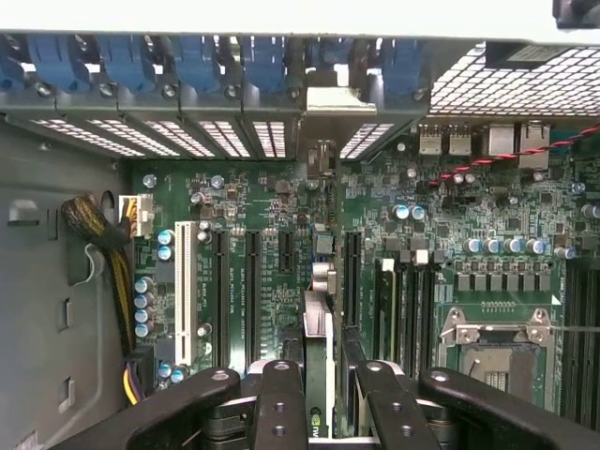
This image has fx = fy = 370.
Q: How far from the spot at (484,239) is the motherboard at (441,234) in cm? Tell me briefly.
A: The real-world distance between the motherboard at (441,234) and the spot at (484,239) is approximately 2.8 centimeters.
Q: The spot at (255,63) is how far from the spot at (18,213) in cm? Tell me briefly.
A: Between the spot at (18,213) and the spot at (255,63), the distance is 11.0 centimeters.
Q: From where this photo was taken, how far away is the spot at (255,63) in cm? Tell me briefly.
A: The distance from the camera to the spot at (255,63) is 10.6 centimeters.
